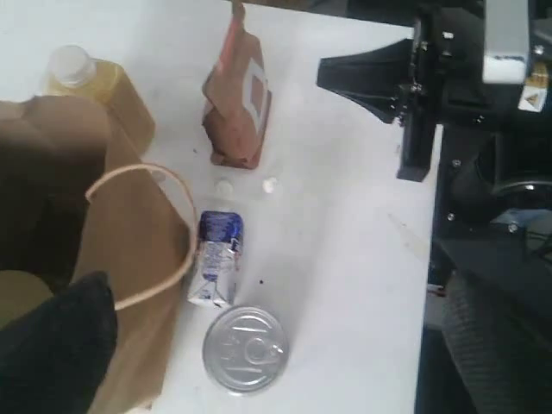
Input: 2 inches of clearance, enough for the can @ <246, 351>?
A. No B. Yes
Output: A.
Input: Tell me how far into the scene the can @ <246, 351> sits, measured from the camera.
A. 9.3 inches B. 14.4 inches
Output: B.
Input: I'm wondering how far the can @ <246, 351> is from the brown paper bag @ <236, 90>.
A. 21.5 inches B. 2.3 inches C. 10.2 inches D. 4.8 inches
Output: C.
